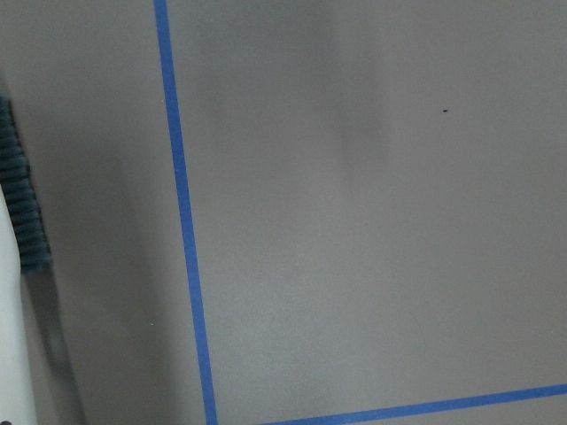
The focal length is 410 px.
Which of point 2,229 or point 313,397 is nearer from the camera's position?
point 2,229

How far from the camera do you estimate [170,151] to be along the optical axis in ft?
1.130

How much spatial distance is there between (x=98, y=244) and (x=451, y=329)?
12.61 inches

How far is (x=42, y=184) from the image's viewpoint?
0.342 m

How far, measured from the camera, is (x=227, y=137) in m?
0.346

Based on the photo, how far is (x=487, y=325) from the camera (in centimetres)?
37.3

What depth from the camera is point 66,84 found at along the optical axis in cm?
33.5

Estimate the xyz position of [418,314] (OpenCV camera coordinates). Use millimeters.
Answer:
(121, 93, 369)

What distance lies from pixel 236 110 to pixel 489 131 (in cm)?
21.9

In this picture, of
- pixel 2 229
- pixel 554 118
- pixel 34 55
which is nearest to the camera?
pixel 2 229

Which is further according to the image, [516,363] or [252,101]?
[516,363]

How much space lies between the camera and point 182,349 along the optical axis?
361mm

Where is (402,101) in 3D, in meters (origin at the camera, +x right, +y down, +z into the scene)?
(0.101, -0.094, 0.350)

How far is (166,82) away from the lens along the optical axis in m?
0.339

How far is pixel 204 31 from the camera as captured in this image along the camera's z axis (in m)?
0.337

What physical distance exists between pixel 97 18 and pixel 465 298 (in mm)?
396

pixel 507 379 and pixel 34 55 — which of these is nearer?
pixel 34 55

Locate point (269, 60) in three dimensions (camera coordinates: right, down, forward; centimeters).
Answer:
(-1.2, -12.6, 34.2)

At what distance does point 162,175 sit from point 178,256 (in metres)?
0.070

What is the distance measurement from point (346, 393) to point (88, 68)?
1.177 ft

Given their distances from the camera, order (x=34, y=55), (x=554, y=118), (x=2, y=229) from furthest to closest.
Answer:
(x=554, y=118)
(x=34, y=55)
(x=2, y=229)

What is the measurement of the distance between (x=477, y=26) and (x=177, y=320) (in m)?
0.361

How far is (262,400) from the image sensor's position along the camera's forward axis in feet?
1.211
